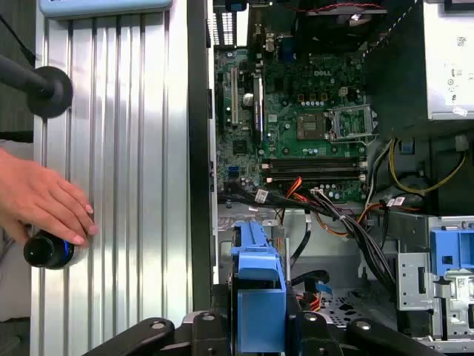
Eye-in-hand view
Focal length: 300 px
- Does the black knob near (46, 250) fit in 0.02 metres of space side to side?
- no
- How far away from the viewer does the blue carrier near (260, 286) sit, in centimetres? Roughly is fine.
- I'd say 13 centimetres.
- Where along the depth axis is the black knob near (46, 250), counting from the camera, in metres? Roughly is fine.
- Roughly 0.42 metres from the viewpoint.
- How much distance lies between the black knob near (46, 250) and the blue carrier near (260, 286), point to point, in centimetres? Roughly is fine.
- About 41 centimetres.
